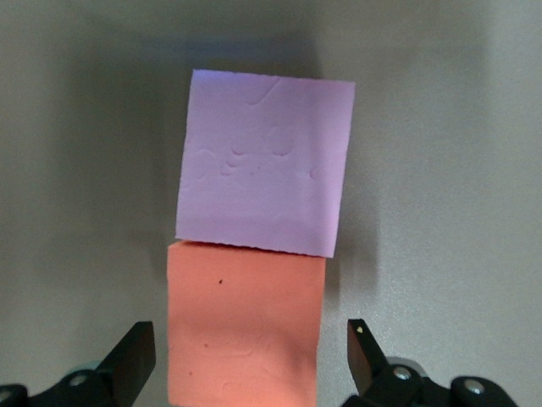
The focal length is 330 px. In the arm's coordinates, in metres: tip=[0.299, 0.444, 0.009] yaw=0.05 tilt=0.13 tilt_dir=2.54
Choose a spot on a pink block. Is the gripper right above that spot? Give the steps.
Pink block: at (264, 174)
Spot straight below the gripper: (251, 324)
Error right in the picture ≈ 0.013 m
Error up in the picture ≈ 0.072 m
Picture right, in the arm's axes = (cos(yaw), sin(yaw)) = (cos(0.05), sin(0.05)) = (0.999, 0.050)
Picture up, in the arm's axes = (-sin(yaw), cos(yaw)) = (-0.050, 0.999)
Move = error right * picture right + error up * picture up = 0.013 * (0.999, 0.050) + 0.072 * (-0.050, 0.999) = (0.009, 0.073) m
Target = tip + move = (0.299, 0.444) + (0.009, 0.073) = (0.308, 0.517) m
Length of the move = sqrt(0.009^2 + 0.073^2) = 0.074 m
Lined up (within 0.02 m)? 0.074 >= 0.02, so no
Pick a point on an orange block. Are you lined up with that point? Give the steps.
Orange block: at (244, 326)
Spot straight below the gripper: (251, 324)
Error right in the picture ≈ 0.004 m
Error up in the picture ≈ 0.016 m
Picture right, in the arm's axes = (cos(yaw), sin(yaw)) = (cos(0.05), sin(0.05)) = (0.999, 0.050)
Picture up, in the arm's axes = (-sin(yaw), cos(yaw)) = (-0.050, 0.999)
Move = error right * picture right + error up * picture up = 0.004 * (0.999, 0.050) + 0.016 * (-0.050, 0.999) = (0.003, 0.016) m
Target = tip + move = (0.299, 0.444) + (0.003, 0.016) = (0.302, 0.460) m
Length of the move = sqrt(0.003^2 + 0.016^2) = 0.016 m
Lined up (within 0.02 m)? 0.016 < 0.02, so yes
